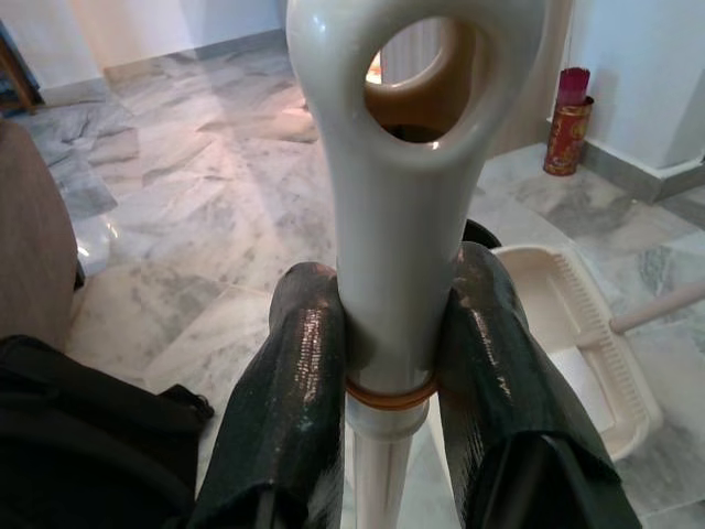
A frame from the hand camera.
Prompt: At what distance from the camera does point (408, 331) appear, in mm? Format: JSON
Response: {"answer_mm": 80}

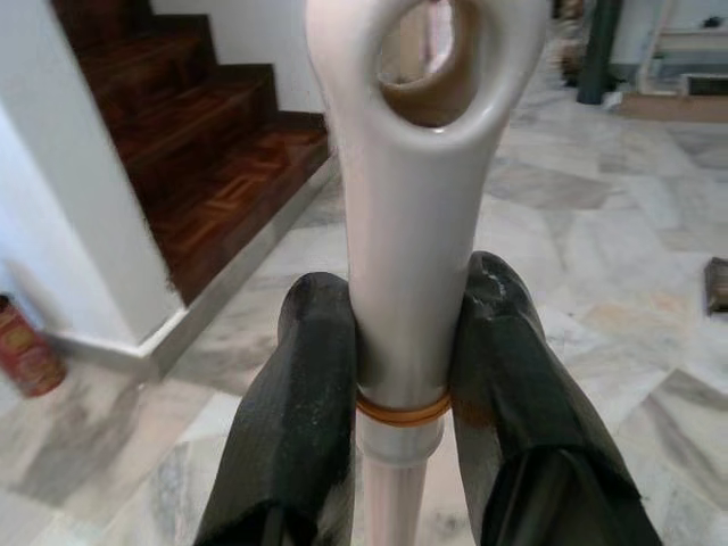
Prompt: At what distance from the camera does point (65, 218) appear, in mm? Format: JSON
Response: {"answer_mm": 803}

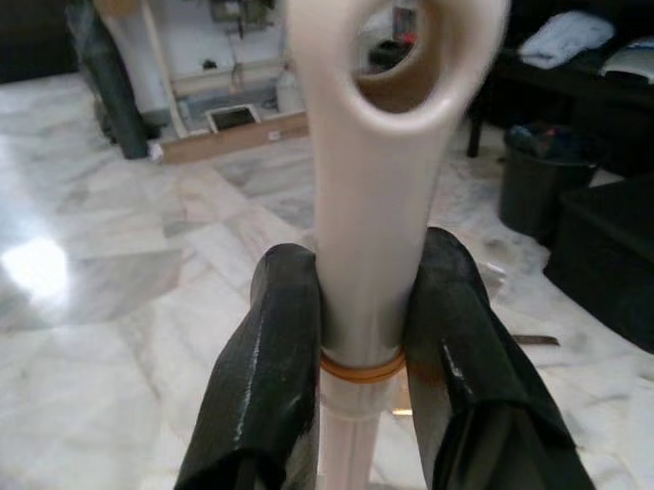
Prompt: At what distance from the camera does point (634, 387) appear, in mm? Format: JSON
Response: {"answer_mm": 871}

